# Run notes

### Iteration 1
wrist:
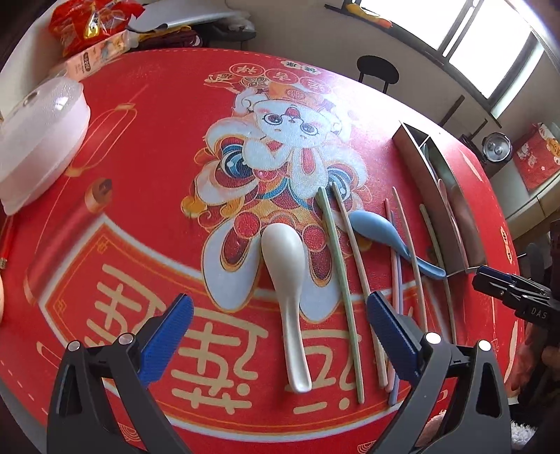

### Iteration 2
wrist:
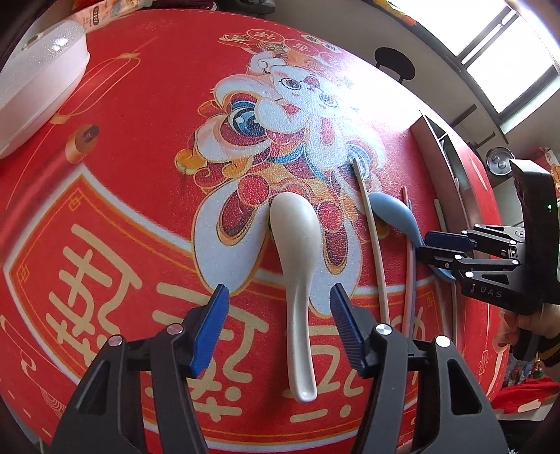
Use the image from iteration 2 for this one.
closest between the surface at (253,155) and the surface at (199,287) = The surface at (199,287).
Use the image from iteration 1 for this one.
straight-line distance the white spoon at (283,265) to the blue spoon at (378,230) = 112 mm.

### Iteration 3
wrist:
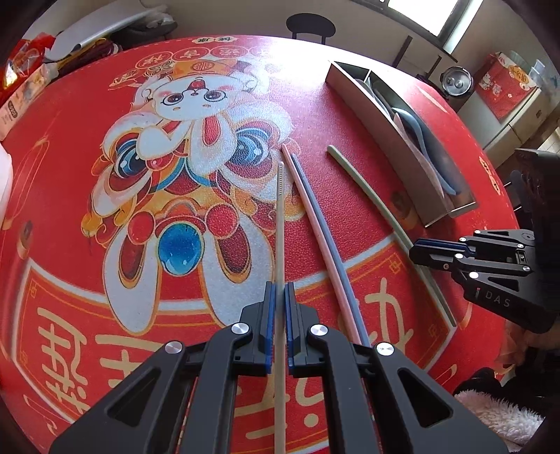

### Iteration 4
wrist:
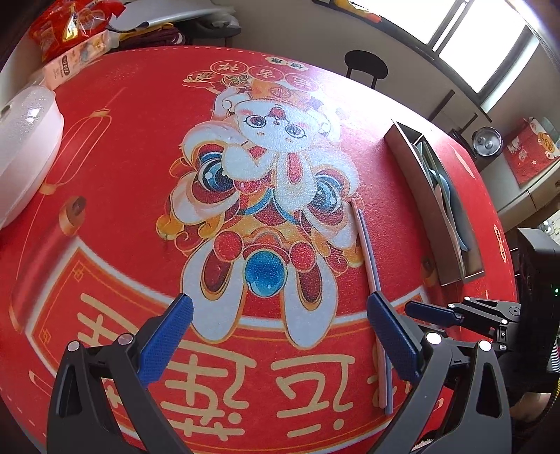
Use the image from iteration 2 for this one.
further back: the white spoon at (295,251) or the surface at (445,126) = The surface at (445,126).
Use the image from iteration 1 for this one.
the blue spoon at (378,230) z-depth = 210 mm.
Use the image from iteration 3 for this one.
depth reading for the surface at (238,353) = 71 mm.
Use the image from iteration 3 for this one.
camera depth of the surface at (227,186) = 169 mm.
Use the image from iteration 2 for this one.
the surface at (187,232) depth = 133 mm.
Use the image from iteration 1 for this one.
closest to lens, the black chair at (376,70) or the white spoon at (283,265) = The white spoon.
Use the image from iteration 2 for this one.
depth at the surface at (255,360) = 119 mm.
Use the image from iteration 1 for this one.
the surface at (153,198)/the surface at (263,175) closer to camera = The surface at (153,198).
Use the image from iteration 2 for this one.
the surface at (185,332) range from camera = 69 mm.
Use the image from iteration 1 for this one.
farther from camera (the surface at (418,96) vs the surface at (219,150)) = The surface at (418,96).
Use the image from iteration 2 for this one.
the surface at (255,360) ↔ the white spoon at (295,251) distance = 76 mm.
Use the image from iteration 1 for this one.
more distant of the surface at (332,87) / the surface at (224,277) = The surface at (332,87).
